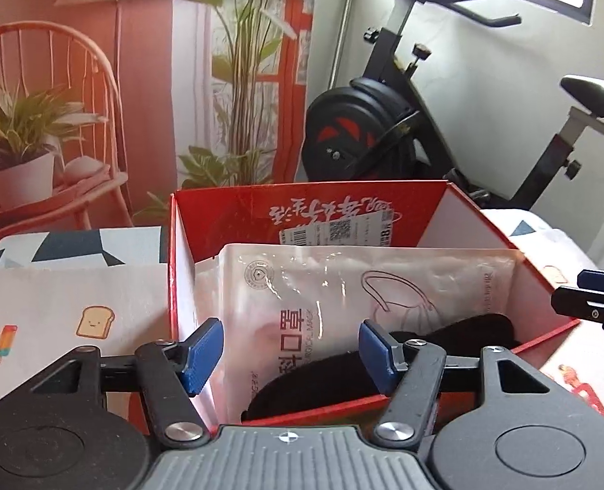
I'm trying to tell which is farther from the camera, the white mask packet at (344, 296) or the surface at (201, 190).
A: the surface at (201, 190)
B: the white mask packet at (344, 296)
A
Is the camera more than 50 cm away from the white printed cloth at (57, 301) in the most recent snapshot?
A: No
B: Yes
A
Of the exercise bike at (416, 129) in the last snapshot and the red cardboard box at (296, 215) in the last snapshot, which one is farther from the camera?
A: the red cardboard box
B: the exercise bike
B
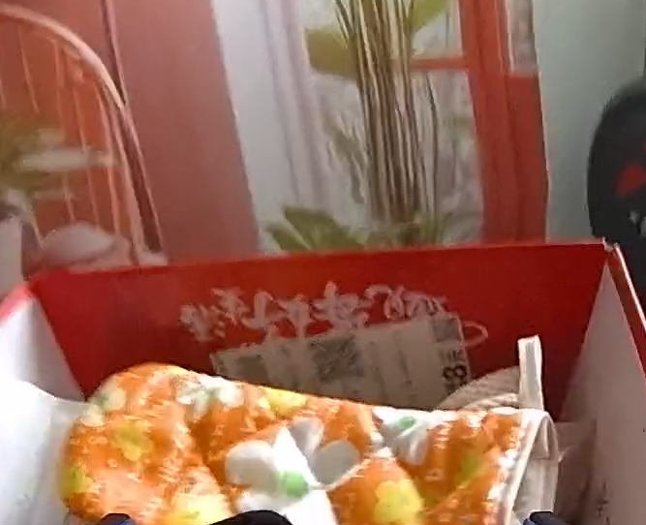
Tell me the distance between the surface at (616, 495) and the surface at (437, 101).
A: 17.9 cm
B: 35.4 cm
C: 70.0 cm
C
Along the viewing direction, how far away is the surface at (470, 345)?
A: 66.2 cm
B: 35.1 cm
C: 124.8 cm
B
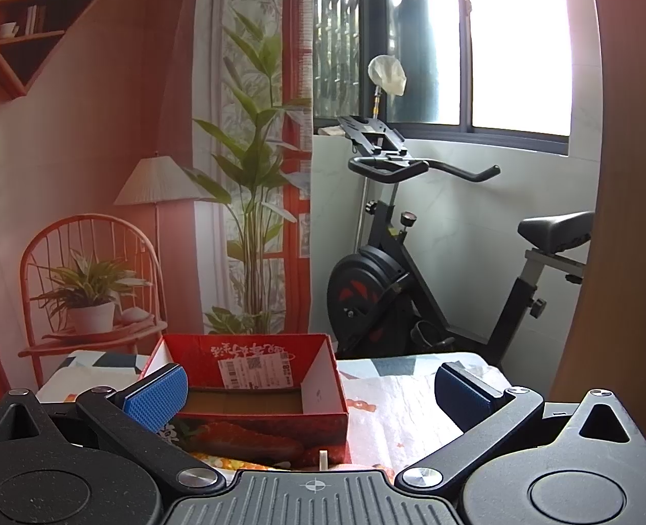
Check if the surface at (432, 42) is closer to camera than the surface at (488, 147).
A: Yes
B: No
B
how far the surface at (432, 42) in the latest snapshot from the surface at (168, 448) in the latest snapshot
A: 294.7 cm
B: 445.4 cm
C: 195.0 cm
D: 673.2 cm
C
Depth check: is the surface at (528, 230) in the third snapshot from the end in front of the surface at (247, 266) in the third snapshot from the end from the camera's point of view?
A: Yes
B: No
B
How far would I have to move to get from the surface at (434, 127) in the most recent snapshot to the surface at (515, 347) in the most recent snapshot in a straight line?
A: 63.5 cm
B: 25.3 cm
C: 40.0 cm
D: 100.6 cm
D
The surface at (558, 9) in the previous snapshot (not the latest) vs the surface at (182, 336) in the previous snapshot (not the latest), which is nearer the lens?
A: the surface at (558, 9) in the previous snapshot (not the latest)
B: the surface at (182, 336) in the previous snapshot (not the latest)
B
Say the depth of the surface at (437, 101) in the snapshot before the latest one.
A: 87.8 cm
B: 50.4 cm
A
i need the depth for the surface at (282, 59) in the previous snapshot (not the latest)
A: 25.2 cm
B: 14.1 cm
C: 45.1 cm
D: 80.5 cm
D
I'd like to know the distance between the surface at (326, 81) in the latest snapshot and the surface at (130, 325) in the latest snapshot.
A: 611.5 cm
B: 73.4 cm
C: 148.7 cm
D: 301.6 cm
C
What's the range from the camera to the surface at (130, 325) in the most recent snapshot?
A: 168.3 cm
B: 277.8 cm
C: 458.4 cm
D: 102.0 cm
D
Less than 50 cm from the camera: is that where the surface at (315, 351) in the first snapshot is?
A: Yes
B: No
A
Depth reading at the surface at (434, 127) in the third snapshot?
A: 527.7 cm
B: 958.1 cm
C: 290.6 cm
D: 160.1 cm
D
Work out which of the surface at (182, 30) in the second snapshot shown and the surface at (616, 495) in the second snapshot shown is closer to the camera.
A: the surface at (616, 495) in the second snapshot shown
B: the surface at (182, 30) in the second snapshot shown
A
